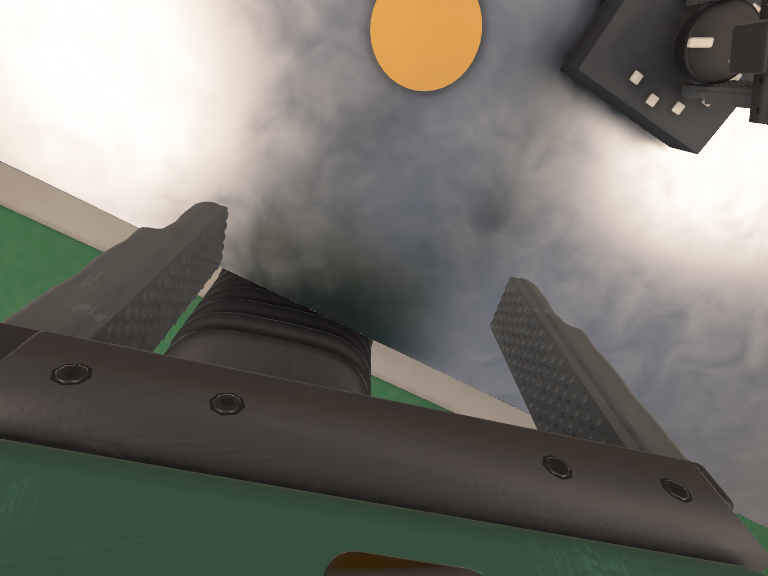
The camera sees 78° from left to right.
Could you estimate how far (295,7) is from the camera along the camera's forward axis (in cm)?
46.4

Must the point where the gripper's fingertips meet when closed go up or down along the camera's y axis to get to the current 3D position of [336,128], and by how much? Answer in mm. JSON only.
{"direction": "up", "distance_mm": 166}

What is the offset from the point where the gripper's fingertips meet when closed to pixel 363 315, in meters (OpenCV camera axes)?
(-0.020, 0.042, 0.424)

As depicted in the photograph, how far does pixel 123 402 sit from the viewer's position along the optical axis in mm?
62

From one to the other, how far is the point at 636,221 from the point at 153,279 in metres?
0.582

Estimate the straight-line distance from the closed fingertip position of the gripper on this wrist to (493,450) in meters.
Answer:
0.120

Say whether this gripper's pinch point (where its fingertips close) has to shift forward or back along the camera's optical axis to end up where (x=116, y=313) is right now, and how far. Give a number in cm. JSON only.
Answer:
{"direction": "back", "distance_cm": 8.8}

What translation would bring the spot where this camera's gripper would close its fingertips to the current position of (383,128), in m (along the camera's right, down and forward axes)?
(0.006, -0.166, 0.328)

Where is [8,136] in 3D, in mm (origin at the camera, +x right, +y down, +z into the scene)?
(-403, -162, 507)

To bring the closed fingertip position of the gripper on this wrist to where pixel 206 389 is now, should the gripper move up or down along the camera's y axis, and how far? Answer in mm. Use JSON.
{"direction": "down", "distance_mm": 21}

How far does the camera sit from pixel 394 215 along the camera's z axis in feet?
1.821

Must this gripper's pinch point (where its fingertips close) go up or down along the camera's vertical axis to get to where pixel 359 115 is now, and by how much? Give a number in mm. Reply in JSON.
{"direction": "up", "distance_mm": 178}

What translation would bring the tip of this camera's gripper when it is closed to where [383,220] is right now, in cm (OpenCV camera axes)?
(0.6, -7.3, 37.2)

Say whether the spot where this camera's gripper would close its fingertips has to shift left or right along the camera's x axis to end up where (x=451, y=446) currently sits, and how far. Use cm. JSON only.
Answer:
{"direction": "right", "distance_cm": 1.7}

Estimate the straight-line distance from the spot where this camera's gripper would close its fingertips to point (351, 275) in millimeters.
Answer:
402

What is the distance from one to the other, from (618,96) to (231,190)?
1.364 feet

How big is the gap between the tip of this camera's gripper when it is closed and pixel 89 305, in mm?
105

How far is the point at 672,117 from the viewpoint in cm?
46.9

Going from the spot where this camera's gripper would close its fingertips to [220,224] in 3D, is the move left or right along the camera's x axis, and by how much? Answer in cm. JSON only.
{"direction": "left", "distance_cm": 5.0}

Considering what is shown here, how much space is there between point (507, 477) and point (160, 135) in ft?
1.797
